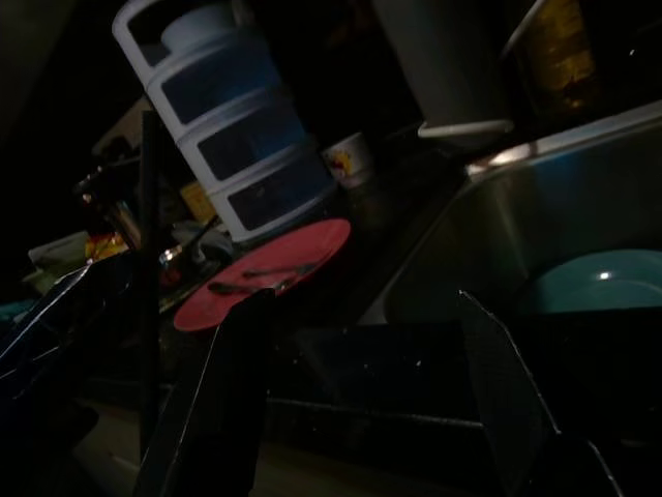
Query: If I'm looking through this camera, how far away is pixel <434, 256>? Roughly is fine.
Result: 451 mm
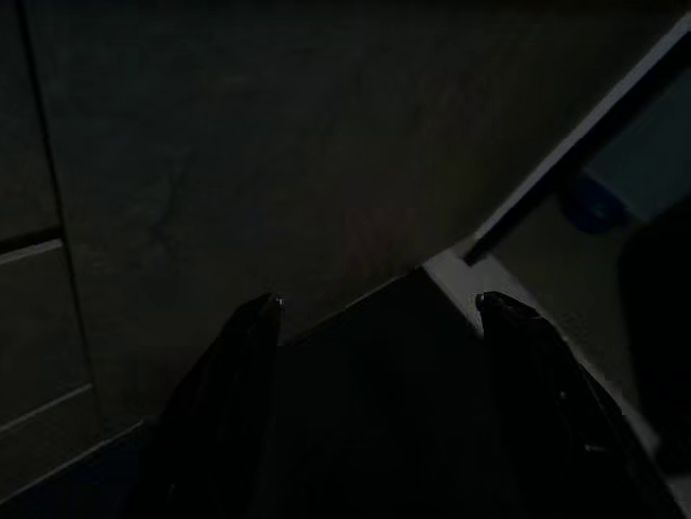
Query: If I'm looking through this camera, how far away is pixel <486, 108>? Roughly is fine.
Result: 527 mm
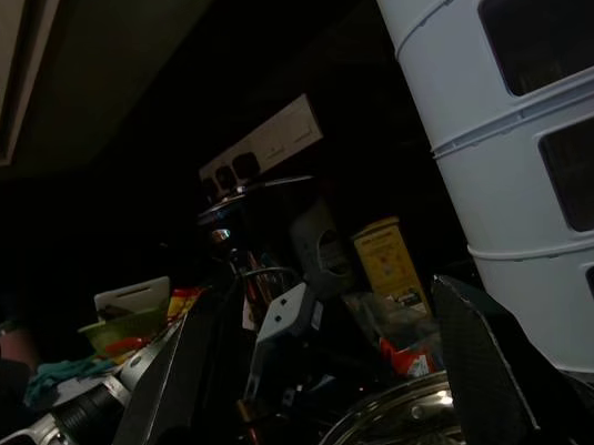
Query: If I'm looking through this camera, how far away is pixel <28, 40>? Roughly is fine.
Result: 726 mm
